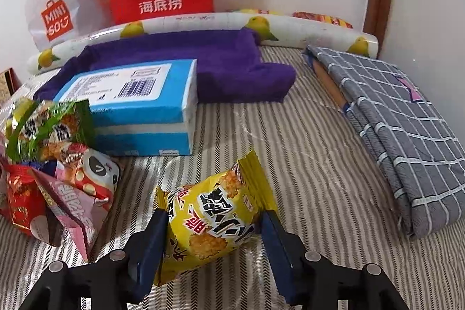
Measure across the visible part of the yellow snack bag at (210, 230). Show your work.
True size ≈ 4.0 cm
Opposite edges: (192, 184), (221, 256)
Apparent size = sqrt((221 - 192)^2 + (256 - 184)^2) = 78 px
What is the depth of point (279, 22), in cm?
34.9
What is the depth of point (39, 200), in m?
0.13
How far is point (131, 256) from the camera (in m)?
0.07
